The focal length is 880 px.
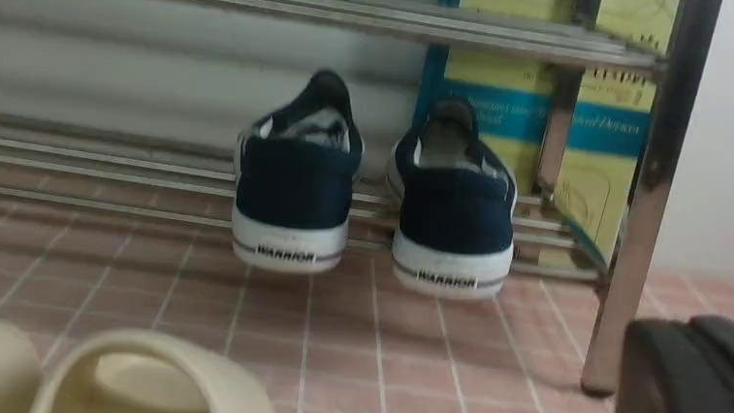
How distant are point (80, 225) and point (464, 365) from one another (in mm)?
326

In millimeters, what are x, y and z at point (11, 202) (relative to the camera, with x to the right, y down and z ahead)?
(-295, -4, 720)

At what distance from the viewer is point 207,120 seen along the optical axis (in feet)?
2.639

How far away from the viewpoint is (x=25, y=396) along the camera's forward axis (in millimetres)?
390

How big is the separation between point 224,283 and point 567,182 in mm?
302

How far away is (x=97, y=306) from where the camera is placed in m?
0.579

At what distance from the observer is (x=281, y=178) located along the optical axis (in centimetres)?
56.9

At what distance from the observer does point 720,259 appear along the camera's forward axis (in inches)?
33.51

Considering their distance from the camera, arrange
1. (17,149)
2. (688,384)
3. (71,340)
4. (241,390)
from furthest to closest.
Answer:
(17,149) → (71,340) → (241,390) → (688,384)

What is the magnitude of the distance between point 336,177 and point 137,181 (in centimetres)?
24.3

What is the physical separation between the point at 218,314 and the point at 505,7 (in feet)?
1.116

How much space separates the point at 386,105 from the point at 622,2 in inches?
8.75

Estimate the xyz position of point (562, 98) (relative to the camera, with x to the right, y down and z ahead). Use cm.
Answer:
(16.0, -8.9, 72.7)

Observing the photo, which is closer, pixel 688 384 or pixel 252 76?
pixel 688 384

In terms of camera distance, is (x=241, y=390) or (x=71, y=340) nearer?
(x=241, y=390)

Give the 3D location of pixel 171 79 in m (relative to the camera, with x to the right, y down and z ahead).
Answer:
(-0.178, -0.115, 0.792)

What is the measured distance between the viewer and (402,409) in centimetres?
51.9

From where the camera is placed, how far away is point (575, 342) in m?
0.641

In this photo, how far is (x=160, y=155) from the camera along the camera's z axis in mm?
797

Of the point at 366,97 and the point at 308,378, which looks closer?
the point at 308,378

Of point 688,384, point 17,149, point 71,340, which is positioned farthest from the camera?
point 17,149

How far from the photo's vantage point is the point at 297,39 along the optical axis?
0.784 metres

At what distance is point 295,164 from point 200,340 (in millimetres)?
128
